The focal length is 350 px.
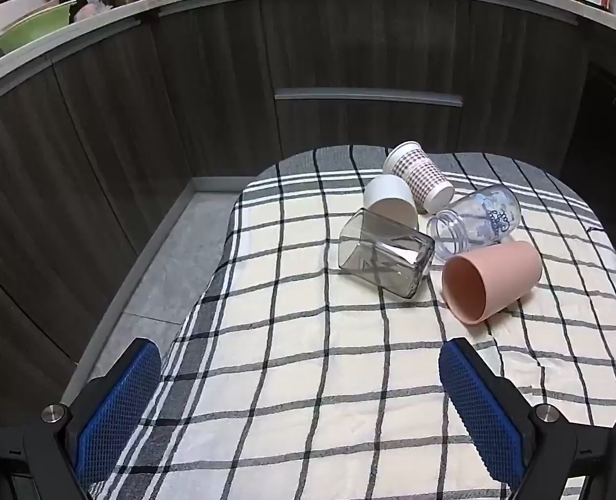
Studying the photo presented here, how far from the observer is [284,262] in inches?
16.75

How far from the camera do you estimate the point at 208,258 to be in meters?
1.14

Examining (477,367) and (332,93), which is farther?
(332,93)

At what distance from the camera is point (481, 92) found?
88.6 cm

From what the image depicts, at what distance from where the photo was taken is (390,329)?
1.141 feet

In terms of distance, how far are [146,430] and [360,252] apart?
0.29 meters

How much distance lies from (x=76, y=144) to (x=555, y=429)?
972mm

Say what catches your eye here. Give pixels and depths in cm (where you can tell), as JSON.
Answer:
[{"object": "pink cup", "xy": [491, 280], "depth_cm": 29.9}, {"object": "square smoky glass", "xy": [385, 260]}, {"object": "white cup", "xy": [390, 200], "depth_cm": 40.0}, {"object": "patterned paper cup", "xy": [418, 175], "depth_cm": 45.0}, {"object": "clear printed cup", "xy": [474, 223]}, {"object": "checked cloth", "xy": [331, 397], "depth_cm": 29.9}]

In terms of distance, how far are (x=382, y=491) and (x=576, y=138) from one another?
3.791 feet

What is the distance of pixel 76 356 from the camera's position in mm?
748

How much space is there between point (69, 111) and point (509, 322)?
98.4 cm

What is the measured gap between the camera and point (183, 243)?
1190 mm

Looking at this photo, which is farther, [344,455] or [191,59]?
[191,59]

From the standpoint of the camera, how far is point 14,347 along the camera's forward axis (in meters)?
0.54

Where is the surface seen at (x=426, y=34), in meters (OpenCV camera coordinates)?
(0.343, -0.617, 0.803)

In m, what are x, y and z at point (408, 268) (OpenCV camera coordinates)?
(0.103, 0.019, 0.341)

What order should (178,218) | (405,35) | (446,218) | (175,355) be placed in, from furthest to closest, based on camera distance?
(178,218), (405,35), (446,218), (175,355)

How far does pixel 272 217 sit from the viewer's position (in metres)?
0.49
